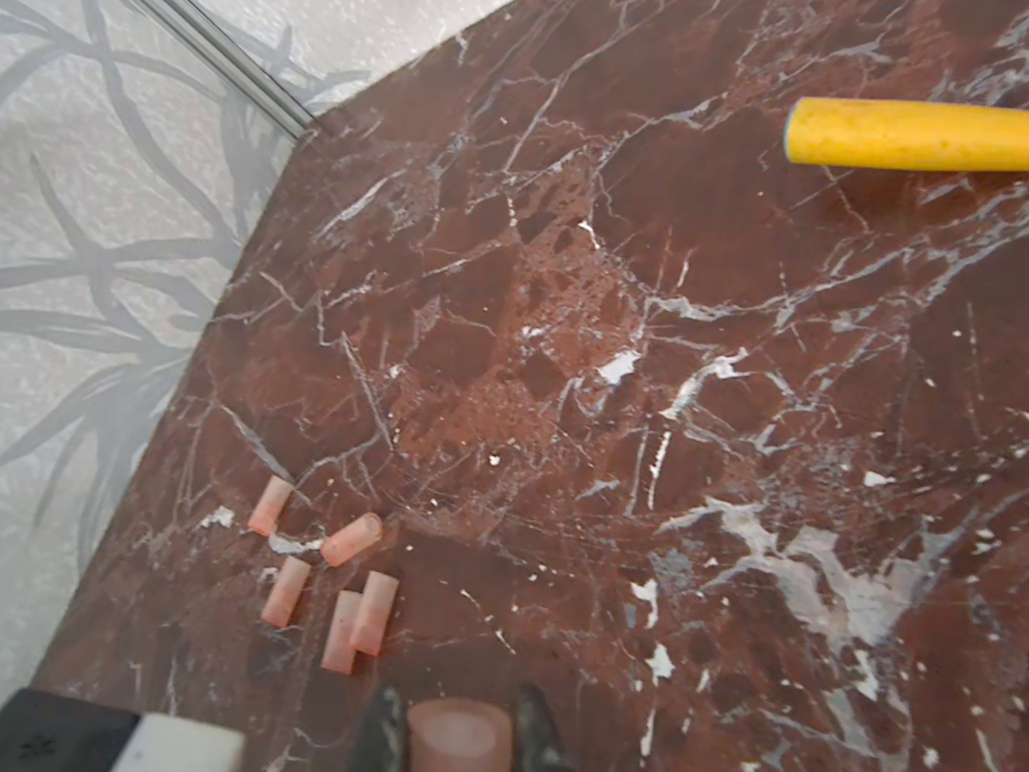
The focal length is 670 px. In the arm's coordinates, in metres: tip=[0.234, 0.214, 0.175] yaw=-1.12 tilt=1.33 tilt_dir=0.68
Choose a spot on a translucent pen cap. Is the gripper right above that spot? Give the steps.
Translucent pen cap: at (457, 771)
Spot straight below the gripper: (441, 715)
Offset right in the picture ≈ 0.004 m
Offset up in the picture ≈ -0.008 m
Picture right, in the arm's axes = (cos(yaw), sin(yaw)) = (cos(-1.12), sin(-1.12)) = (0.436, -0.900)
Picture up, in the arm's axes = (-sin(yaw), cos(yaw)) = (0.900, 0.436)
Move = offset right × picture right + offset up × picture up = 0.004 × (0.436, -0.900) + (-0.008) × (0.900, 0.436) = (-0.005, -0.007) m
Target = tip + move = (0.234, 0.214) + (-0.005, -0.007) = (0.229, 0.207) m
Length of the move = √((-0.005)² + (-0.007)²) = 0.009 m
Lined up (within 0.02 m)? 0.009 < 0.02, so yes
